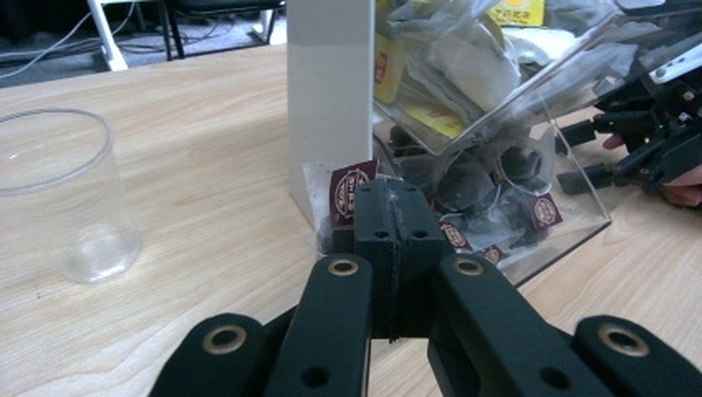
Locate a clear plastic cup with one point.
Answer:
(60, 194)

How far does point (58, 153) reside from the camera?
21.7cm

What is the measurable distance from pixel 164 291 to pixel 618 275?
1.116 ft

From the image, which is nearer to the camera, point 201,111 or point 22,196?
point 22,196

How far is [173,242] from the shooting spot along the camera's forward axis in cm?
26.2

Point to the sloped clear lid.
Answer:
(570, 75)

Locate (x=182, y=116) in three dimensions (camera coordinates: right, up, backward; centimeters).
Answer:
(-17.4, 8.5, -37.0)

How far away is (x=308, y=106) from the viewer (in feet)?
0.727

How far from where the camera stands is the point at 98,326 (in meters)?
0.214

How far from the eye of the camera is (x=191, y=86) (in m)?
0.412

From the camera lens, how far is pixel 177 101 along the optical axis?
388 millimetres

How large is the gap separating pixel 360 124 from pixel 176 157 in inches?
8.69

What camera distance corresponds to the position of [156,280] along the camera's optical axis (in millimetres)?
239

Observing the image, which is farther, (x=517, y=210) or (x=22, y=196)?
(x=517, y=210)

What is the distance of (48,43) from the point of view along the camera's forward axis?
5.153 feet

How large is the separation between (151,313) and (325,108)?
16.6 centimetres

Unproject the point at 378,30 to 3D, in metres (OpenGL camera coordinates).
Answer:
(0.012, 0.075, -0.159)

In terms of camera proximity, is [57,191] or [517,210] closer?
[57,191]

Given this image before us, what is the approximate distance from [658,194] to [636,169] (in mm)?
95

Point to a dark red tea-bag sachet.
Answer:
(350, 186)
